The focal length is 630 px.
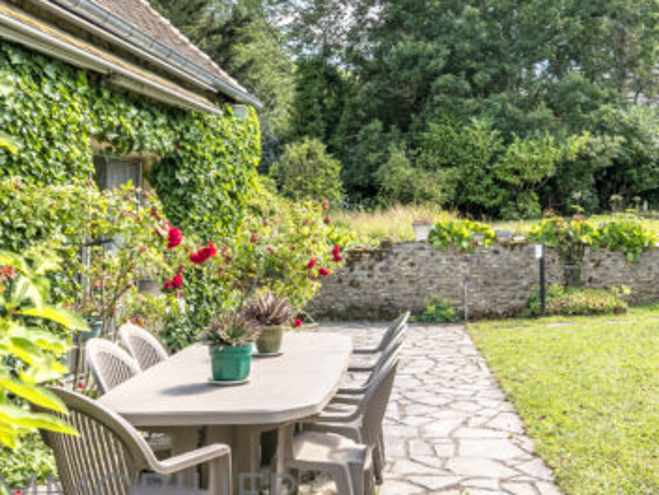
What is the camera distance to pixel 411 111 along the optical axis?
2266 centimetres

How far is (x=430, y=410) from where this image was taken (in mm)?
5962

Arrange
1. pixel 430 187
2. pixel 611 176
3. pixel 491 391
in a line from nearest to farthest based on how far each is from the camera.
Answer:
pixel 491 391, pixel 430 187, pixel 611 176

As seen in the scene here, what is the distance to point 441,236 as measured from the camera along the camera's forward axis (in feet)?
36.7

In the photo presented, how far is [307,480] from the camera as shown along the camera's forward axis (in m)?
4.62

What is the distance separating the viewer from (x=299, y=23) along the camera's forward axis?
79.1 feet

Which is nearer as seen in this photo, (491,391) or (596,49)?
(491,391)

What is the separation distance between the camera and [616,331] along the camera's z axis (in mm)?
9011

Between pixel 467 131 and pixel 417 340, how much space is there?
11.7 meters

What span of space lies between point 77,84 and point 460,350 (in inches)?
221

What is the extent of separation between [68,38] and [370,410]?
13.1ft

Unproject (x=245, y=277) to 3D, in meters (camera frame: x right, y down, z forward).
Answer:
(-0.99, 0.34, 8.24)

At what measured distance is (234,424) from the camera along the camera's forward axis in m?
3.27

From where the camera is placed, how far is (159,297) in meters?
6.37

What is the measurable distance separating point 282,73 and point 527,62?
10302 millimetres

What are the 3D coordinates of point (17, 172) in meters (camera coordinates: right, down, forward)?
(-2.24, -0.58, 5.00)

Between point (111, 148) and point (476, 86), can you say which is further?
point (476, 86)

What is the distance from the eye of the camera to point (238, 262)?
6607 millimetres

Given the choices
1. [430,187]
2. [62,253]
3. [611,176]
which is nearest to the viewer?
[62,253]

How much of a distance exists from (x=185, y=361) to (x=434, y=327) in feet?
21.4

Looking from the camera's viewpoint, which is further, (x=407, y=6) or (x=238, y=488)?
(x=407, y=6)

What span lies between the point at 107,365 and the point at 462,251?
26.1 ft

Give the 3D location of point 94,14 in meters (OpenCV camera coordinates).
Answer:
(-2.04, -2.10, 5.81)
